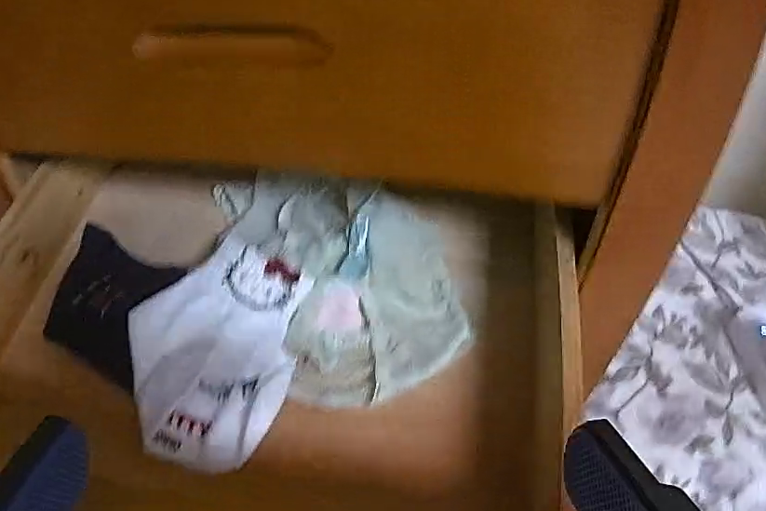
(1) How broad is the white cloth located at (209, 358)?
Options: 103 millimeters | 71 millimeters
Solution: 103 millimeters
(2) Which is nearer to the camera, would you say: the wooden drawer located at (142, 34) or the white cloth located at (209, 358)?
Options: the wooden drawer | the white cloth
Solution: the wooden drawer
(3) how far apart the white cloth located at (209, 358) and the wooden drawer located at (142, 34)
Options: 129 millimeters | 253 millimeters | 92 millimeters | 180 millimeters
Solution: 180 millimeters
